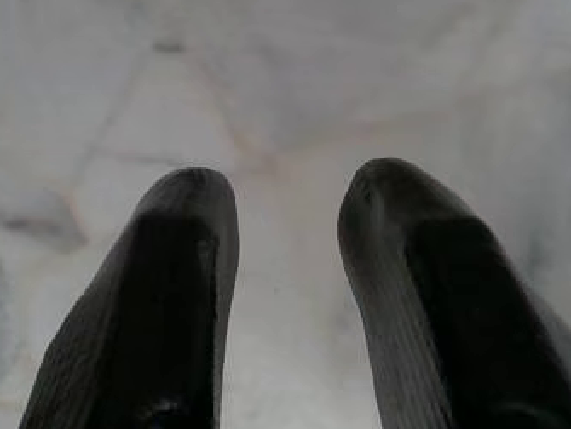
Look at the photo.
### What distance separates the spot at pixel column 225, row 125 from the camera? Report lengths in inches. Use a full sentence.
In this image, the depth of the spot at pixel column 225, row 125 is roughly 29.2 in.

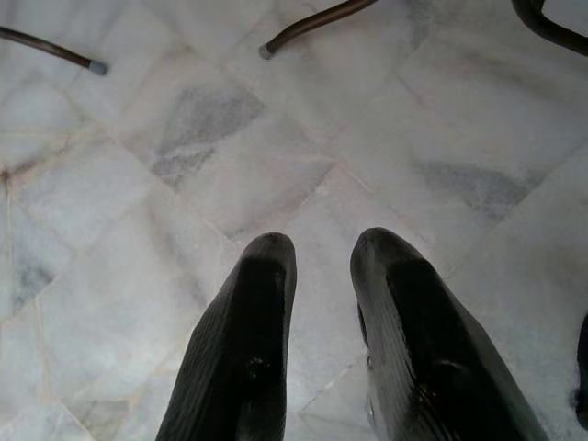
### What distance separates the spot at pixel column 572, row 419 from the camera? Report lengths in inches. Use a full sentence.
In this image, the depth of the spot at pixel column 572, row 419 is roughly 23.2 in.

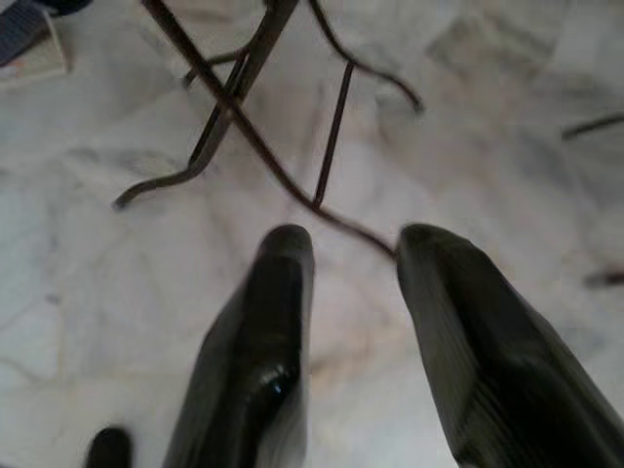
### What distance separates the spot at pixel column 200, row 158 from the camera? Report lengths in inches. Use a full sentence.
In this image, the depth of the spot at pixel column 200, row 158 is roughly 27.7 in.

